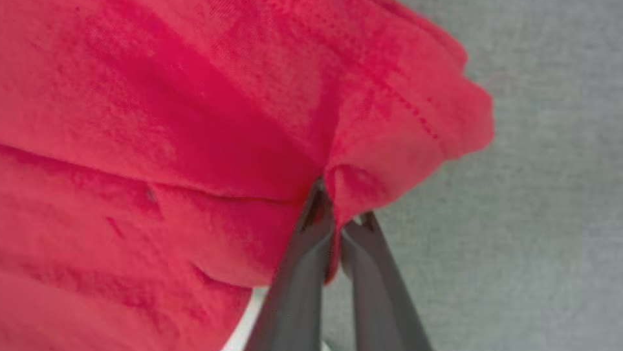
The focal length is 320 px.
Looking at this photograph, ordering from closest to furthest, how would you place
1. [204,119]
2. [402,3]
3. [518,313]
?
[402,3] → [204,119] → [518,313]

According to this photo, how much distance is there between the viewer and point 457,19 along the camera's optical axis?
0.095 metres

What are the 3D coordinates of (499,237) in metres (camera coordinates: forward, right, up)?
(0.124, 0.077, -0.026)

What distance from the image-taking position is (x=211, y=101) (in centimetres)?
11.4

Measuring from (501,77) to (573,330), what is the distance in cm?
13.1

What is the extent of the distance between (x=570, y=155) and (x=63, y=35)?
0.186 m

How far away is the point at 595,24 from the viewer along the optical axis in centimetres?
9.3

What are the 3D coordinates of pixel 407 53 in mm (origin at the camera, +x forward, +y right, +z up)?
(99, 31, 40)

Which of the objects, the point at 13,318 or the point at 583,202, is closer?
the point at 583,202

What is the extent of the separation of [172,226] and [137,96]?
5.0 cm

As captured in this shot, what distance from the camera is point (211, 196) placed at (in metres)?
0.124

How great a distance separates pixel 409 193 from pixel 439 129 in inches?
1.12

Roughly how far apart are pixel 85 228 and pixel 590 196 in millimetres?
203

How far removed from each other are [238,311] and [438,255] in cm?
8.6

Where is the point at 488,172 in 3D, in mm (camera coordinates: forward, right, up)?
(114, 66, 1)

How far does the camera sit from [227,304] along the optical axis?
134 millimetres

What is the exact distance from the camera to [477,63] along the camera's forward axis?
99 millimetres

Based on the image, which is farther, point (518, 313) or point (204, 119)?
point (518, 313)

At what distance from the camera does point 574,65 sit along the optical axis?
0.098 metres

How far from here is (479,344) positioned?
0.149 m

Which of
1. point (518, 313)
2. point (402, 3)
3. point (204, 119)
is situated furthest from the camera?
point (518, 313)

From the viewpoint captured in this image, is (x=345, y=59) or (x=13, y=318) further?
(x=13, y=318)

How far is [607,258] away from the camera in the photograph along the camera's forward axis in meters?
0.125
